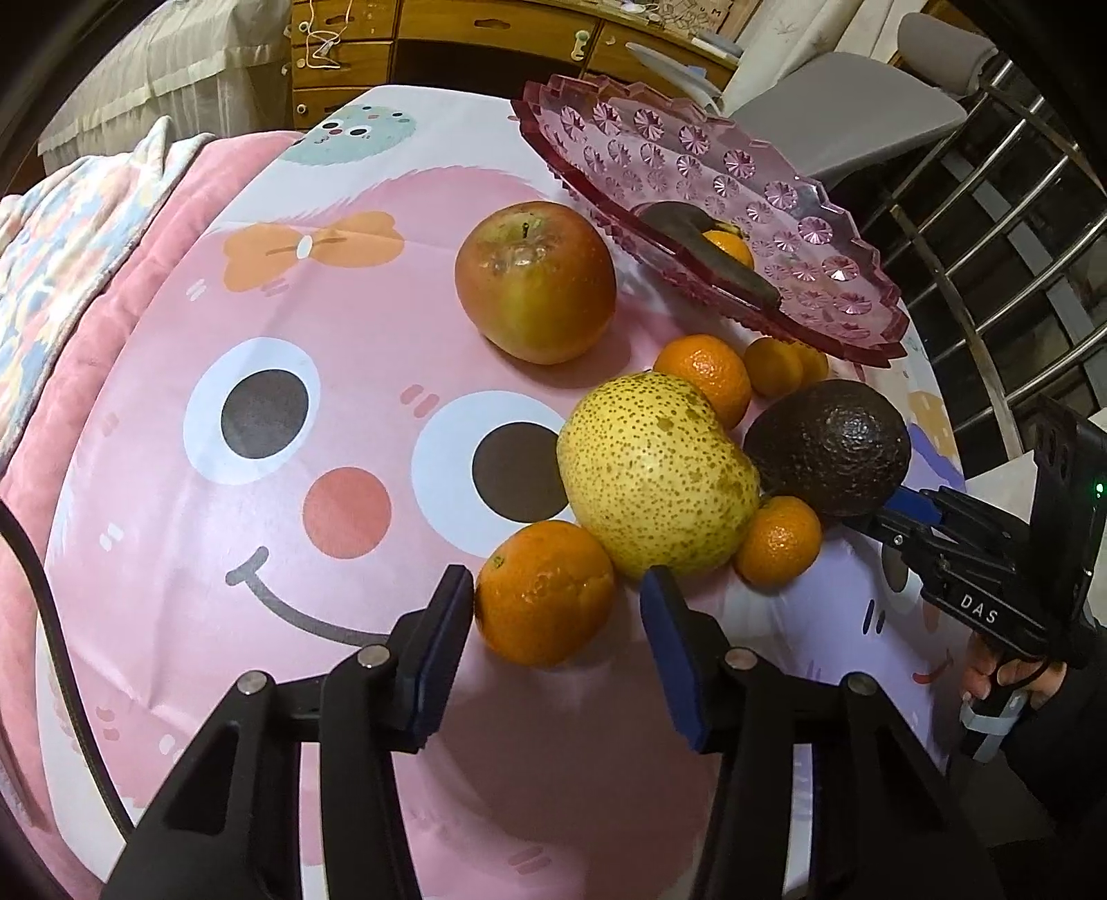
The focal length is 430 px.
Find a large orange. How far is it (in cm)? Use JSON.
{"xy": [544, 596], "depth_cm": 10.9}
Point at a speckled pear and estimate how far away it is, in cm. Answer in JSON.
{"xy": [651, 478], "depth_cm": 11.6}
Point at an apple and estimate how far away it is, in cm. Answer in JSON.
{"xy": [537, 281], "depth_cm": 13.8}
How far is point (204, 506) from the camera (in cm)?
12.5
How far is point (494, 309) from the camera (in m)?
0.146
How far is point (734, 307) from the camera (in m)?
0.150
